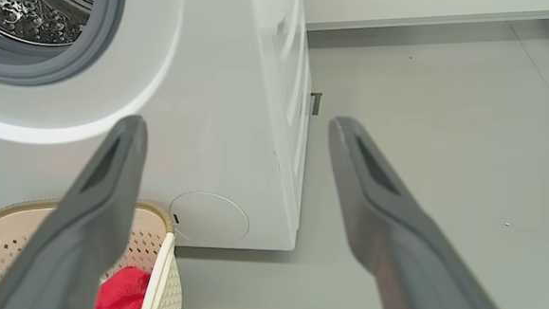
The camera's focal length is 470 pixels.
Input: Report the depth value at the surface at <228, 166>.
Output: 0.571 m
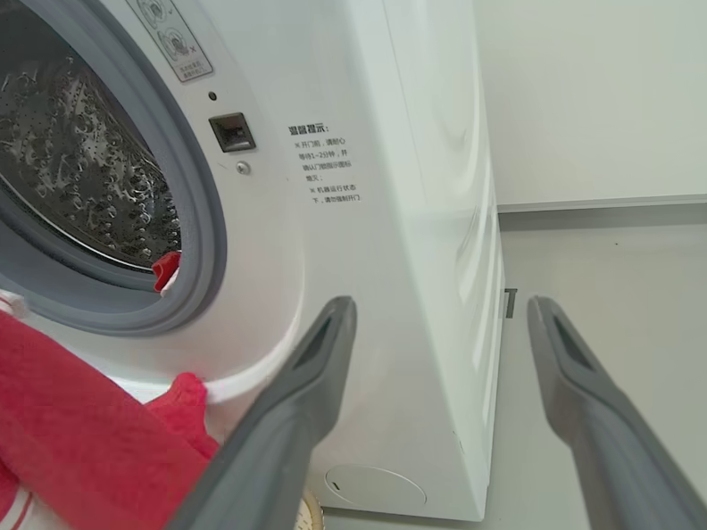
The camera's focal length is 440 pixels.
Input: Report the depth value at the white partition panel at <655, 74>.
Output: 0.680 m
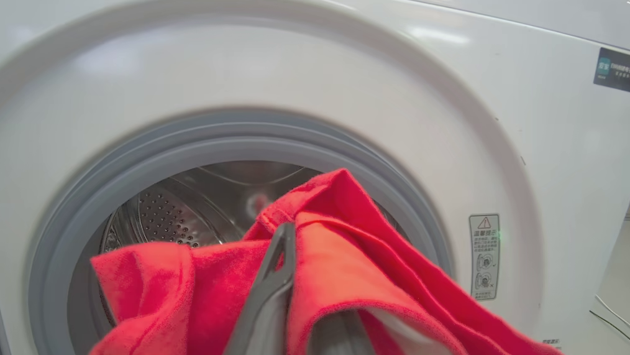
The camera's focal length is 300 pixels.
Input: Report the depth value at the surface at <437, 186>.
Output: 0.220 m
